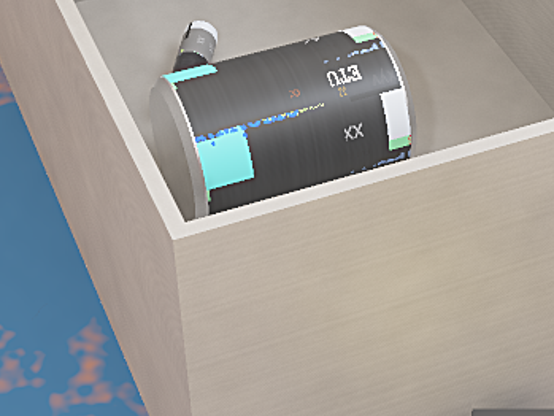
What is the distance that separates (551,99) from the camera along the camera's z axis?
771 millimetres

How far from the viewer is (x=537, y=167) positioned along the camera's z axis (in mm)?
513

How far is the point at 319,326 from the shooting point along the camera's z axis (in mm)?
524

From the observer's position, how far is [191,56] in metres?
0.79

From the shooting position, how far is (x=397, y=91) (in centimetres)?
68.8

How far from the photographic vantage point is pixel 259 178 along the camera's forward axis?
0.68 meters
